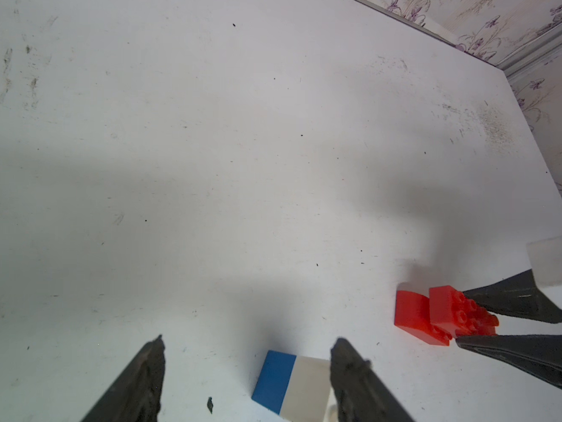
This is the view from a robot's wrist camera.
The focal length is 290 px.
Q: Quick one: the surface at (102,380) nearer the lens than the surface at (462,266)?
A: yes
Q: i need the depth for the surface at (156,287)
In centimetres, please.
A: 19.1 cm
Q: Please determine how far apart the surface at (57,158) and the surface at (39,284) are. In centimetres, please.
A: 7.8 cm
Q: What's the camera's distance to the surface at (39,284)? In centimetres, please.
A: 15.8 cm
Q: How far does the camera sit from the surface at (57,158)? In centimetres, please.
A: 17.9 cm
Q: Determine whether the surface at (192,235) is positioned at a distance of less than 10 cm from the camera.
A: no
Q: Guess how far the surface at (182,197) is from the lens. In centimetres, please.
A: 21.8 cm
